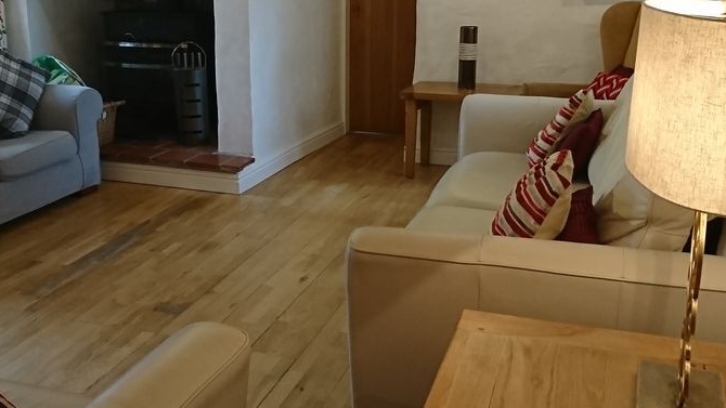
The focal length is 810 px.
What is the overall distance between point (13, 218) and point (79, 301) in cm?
105

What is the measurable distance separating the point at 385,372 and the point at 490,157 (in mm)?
1630

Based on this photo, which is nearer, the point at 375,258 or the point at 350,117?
the point at 375,258

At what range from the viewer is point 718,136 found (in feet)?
4.18

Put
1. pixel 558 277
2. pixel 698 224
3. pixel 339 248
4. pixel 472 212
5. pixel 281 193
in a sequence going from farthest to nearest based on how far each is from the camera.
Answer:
pixel 281 193, pixel 339 248, pixel 472 212, pixel 558 277, pixel 698 224

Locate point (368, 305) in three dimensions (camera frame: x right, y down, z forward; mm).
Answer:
(10, 257, 2097)

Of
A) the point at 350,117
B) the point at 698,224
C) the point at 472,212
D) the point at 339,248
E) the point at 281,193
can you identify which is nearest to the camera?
the point at 698,224

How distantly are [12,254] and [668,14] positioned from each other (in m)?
3.33

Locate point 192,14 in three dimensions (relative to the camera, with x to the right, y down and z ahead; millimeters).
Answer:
(-1111, -1234, 5082)

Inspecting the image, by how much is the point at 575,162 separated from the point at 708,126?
1.79 meters

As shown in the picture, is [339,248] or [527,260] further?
[339,248]

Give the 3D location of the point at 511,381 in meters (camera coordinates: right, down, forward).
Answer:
(0.28, 0.34, 1.65)

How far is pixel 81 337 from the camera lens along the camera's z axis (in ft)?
9.85

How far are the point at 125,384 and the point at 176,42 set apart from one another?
163 inches

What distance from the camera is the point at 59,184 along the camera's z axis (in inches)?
170

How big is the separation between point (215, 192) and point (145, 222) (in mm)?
615

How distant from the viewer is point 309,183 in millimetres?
4972

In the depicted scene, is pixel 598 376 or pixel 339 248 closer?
pixel 598 376

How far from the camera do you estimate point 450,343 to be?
1.92 m

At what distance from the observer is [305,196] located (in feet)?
15.5

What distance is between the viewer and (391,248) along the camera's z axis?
205 cm

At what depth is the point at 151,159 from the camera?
15.9 feet

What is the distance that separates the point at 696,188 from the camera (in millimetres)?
1321
